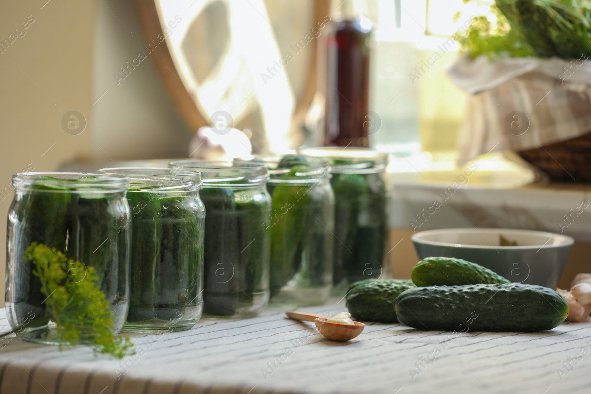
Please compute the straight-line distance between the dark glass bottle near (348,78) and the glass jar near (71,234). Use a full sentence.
Between the dark glass bottle near (348,78) and the glass jar near (71,234), the distance is 0.569 m.

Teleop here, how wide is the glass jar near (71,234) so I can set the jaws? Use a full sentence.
Side to side, the width of the glass jar near (71,234) is about 0.086 m.

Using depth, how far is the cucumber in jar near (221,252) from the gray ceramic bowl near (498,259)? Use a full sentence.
Between the cucumber in jar near (221,252) and the gray ceramic bowl near (498,259), the distance is 0.230 m.

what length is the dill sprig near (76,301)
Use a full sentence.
At its longest, the dill sprig near (76,301) measures roughly 0.096 m.

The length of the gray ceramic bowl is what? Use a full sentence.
The span of the gray ceramic bowl along its longest direction is 0.130 m.

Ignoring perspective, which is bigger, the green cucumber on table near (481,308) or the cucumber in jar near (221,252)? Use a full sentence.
Between the cucumber in jar near (221,252) and the green cucumber on table near (481,308), the bigger item is the green cucumber on table.

